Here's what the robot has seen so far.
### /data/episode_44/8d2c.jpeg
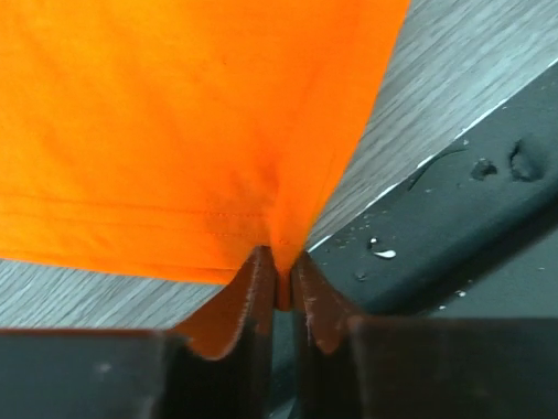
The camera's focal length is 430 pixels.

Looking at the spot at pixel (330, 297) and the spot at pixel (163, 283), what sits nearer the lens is the spot at pixel (330, 297).
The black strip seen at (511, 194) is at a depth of 15.0 centimeters.
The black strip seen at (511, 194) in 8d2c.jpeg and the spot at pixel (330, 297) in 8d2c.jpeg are 9.0 centimeters apart.
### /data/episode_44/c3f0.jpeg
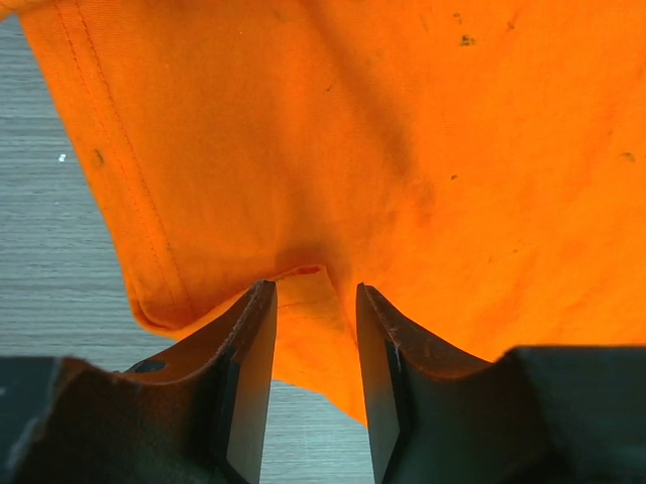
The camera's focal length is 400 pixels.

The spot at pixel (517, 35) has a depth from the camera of 13.2 centimeters.
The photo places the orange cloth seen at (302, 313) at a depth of 17.0 centimeters.
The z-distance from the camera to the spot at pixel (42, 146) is 14.4 centimeters.
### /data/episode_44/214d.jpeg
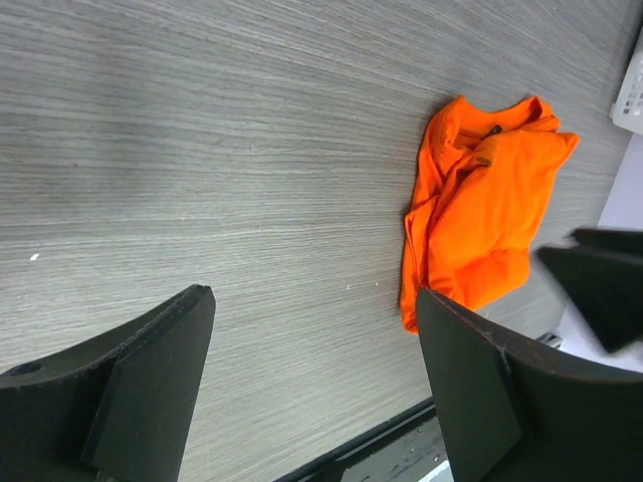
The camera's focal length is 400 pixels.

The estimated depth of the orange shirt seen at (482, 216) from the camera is 34.0 centimeters.
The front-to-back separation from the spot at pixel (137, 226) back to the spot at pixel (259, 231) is 4.7 centimeters.
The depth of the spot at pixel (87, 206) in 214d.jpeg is 17.3 centimeters.
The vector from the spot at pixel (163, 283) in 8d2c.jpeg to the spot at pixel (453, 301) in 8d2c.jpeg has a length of 10.4 centimeters.
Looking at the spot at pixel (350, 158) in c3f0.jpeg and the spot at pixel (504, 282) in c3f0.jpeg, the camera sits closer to the spot at pixel (350, 158) in c3f0.jpeg.
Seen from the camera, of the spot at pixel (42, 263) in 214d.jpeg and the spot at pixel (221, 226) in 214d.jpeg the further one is the spot at pixel (221, 226) in 214d.jpeg.
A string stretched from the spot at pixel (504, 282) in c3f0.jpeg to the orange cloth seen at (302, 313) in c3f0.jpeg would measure 8.8 centimeters.
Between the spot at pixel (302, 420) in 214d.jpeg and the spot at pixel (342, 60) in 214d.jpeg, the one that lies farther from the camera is the spot at pixel (302, 420) in 214d.jpeg.
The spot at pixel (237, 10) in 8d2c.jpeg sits 12.9 centimeters from the camera.
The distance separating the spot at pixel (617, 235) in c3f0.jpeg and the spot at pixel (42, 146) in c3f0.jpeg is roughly 22.8 centimeters.
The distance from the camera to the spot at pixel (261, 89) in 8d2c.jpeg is 13.5 centimeters.
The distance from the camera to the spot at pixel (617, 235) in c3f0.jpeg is 16.3 centimeters.
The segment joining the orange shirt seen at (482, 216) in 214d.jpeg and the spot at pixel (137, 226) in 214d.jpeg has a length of 27.3 centimeters.
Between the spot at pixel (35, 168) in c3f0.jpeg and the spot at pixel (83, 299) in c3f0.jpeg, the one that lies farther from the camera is the spot at pixel (83, 299) in c3f0.jpeg.
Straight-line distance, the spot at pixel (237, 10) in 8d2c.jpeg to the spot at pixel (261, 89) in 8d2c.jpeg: 2.4 centimeters.
